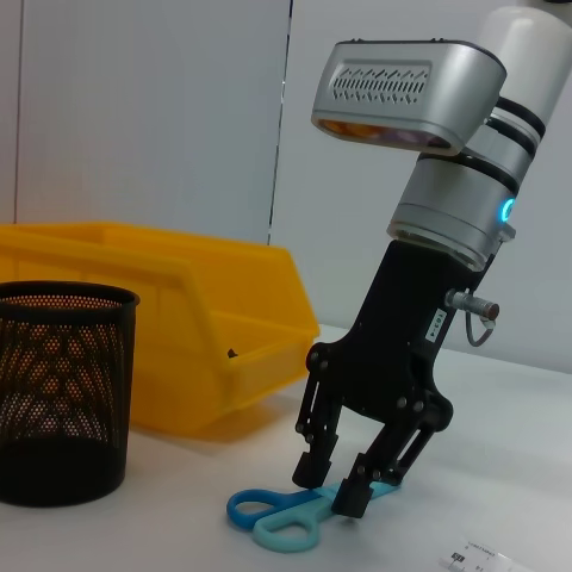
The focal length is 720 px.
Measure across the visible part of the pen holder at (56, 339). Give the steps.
Real size: about 12.8 cm
Edge pixels: (56, 505), (59, 283)
Size in the image = sqrt((59 - 56)^2 + (505 - 283)^2) = 222 px
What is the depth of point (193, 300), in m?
0.451
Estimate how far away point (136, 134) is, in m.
0.668
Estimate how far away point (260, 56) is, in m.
0.835
